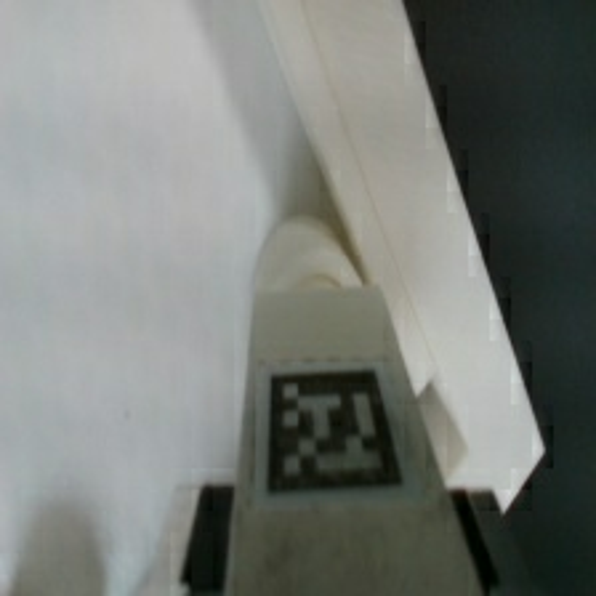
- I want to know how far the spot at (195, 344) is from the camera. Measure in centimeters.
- 13.2 cm.
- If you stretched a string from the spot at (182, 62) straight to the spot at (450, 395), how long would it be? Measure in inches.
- 3.6 in.
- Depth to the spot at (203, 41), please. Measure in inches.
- 4.7 in.
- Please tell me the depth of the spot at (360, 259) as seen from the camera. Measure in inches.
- 4.3 in.
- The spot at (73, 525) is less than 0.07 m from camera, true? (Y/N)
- N.
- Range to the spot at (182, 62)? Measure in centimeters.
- 11.8 cm.
